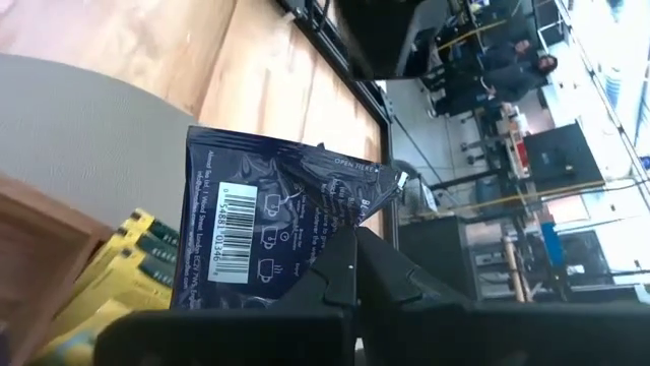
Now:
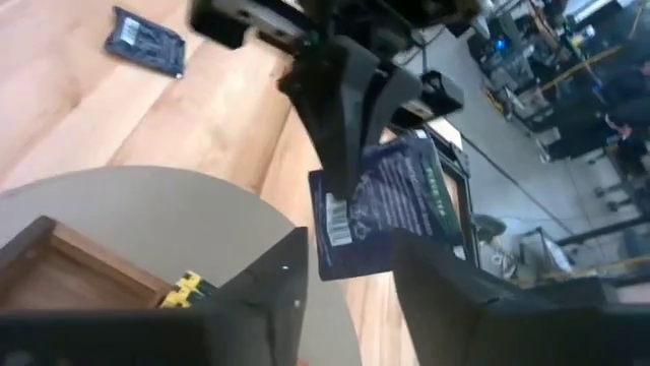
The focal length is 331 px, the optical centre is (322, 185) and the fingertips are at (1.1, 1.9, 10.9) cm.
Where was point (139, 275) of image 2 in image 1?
[66, 214]
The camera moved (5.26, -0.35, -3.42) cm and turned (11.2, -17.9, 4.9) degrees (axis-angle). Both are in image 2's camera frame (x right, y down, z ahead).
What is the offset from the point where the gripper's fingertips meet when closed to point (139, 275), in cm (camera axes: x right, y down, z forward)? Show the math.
Match in image 1: (66, 214)
Lens distortion: small
Without the rotation = (66, 214) rotated by (-11.2, 17.9, -4.9) degrees = (202, 287)
Shift in x = 202 - 139 = 63 px
Pixels from centre = 202 - 322 = -120 px
Depth = (focal length * move right - pixels from centre * move ahead) / shift = (331 * 5.26 - (-120) * (-3.42)) / 63 = (1741.06 - 410.4) / 63 = 1330.66 / 63 = 21.1 cm
Right of the camera = (x - centre x) * depth / focal length = (139 - 322) * 21.1 / 331 = -11.7 cm
Down from the camera = (y - centre y) * depth / focal length = (275 - 185) * 21.1 / 331 = 5.7 cm
Offset = (right, down, depth) - fingertips = (-11.7, 5.7, 21.1) - (1.1, 1.9, 10.9) = (-12.8, 3.8, 10.2) cm
Would the fingertips close on that exact spot? no
